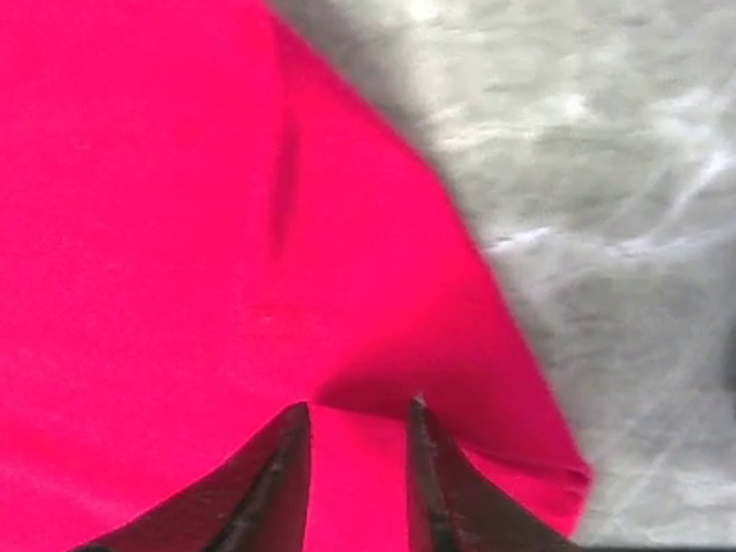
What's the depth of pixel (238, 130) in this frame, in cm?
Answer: Around 14.1 centimetres.
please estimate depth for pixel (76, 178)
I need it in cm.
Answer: 15.1 centimetres.
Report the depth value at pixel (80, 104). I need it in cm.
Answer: It's 14.5 centimetres away.
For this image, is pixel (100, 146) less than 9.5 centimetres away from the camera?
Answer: no
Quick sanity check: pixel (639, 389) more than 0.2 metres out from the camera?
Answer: no
